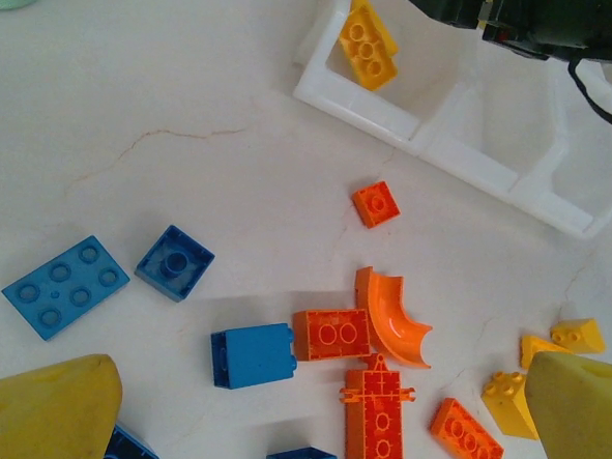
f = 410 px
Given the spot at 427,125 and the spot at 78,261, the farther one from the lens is the spot at 427,125.
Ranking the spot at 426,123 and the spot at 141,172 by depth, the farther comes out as the spot at 426,123.
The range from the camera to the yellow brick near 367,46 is 34 cm.
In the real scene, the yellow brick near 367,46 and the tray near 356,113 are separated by 7 cm, point to point.
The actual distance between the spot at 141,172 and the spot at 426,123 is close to 22 cm.
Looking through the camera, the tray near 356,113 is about 33 cm away.
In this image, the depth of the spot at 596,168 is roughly 43 cm.
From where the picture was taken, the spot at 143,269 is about 22 cm away.
